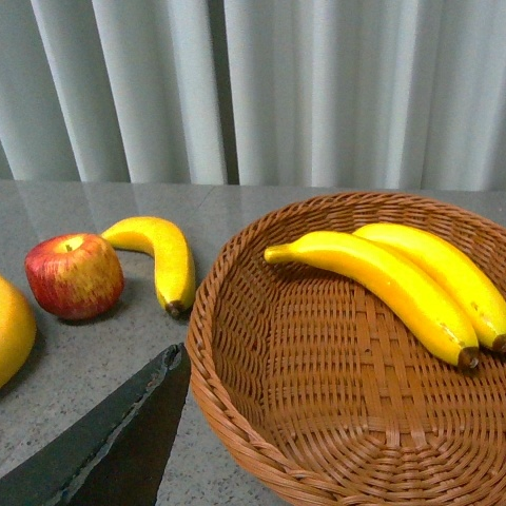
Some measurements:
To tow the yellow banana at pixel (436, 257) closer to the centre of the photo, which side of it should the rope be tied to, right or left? left
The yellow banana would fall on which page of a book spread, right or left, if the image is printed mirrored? left
